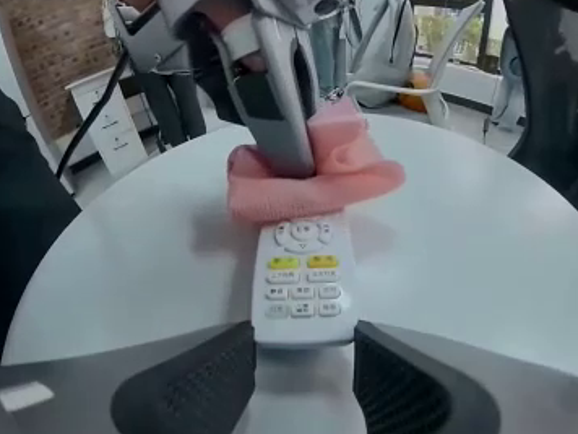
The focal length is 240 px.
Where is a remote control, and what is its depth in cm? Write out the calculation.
Pixel: (306, 273)
Endpoints: (298, 220), (305, 347)
Apparent span = √((305 - 298)² + (347 - 220)²) = 127 px
Real span ≈ 6.6 cm
Depth = focal length · real span / apparent span = 240 · 6.6 / 127 = 12.5 cm
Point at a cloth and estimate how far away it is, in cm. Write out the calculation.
Pixel: (353, 171)
Endpoints: (232, 210), (372, 142)
Apparent span = √((372 - 232)² + (210 - 142)²) = 156 px
Real span ≈ 9.7 cm
Depth = focal length · real span / apparent span = 240 · 9.7 / 156 = 14.9 cm
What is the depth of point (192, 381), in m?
0.067
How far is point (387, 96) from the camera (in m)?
0.928
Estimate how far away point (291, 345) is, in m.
0.105
